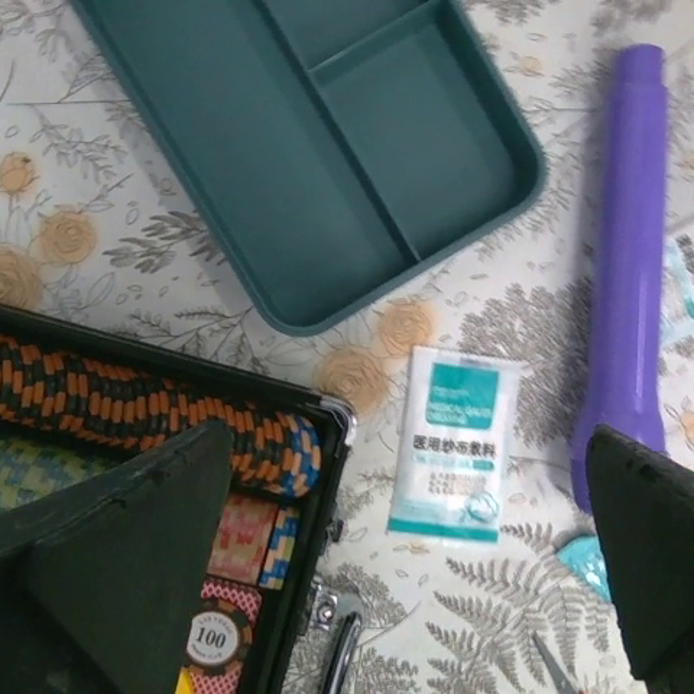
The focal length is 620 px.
1. Tap the gauze packet at pixel (x=461, y=383) on its right side, camera view. Does the gauze packet at pixel (x=461, y=383) end up closer or farther, relative to the purple plastic torch-shaped cylinder at pixel (x=623, y=340)?
farther
2. After rotating this photo by 180 degrees, is the purple plastic torch-shaped cylinder at pixel (x=623, y=340) to the left or right of the gauze packet at pixel (x=461, y=383)?
left
